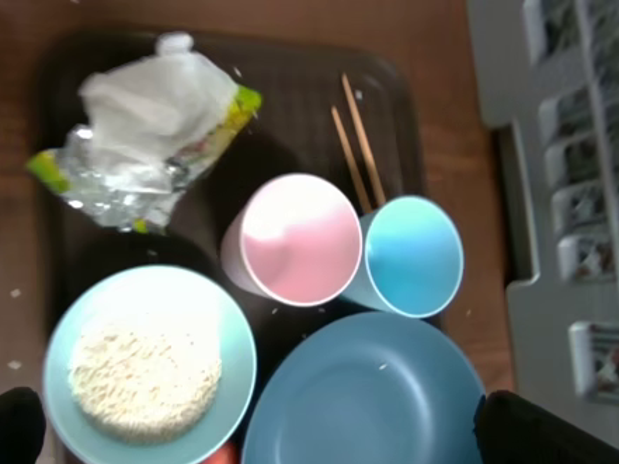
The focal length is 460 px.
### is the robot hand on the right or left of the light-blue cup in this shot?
left

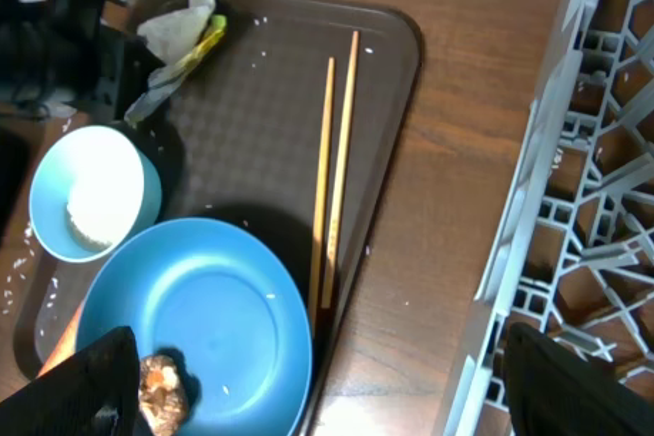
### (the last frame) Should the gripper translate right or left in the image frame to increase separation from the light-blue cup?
right

